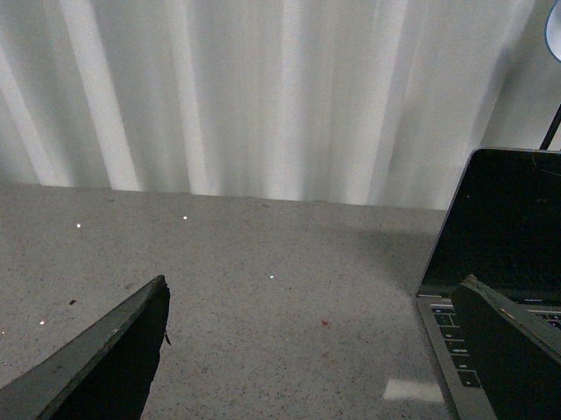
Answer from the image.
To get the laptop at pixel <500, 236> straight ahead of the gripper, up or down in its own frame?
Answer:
down
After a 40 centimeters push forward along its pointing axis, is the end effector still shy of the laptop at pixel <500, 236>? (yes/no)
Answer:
No
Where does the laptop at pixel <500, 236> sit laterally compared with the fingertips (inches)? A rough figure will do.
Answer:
right: 9
